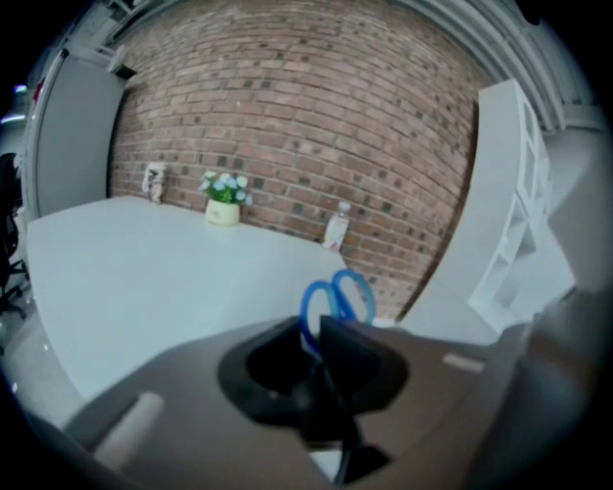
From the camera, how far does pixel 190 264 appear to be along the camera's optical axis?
0.24m

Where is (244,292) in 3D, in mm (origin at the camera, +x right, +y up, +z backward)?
(-109, -81, -233)

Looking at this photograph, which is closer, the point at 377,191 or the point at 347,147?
the point at 347,147

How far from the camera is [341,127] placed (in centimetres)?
44.9

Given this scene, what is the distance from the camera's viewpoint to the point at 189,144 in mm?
447

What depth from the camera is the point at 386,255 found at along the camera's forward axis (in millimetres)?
636

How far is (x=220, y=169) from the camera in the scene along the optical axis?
1.631 feet

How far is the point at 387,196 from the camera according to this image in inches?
21.31

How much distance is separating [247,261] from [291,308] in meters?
0.16

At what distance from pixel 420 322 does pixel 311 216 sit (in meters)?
0.78

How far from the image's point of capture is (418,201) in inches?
21.45

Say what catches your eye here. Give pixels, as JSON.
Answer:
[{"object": "scissors", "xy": [335, 296]}]

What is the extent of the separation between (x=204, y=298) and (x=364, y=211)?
0.59 metres

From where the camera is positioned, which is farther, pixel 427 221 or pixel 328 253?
pixel 427 221

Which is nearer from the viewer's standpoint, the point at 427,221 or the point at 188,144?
the point at 188,144

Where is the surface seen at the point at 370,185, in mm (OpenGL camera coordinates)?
(251, 243, -527)

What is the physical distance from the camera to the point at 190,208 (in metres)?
0.55

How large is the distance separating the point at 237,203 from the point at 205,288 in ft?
1.18
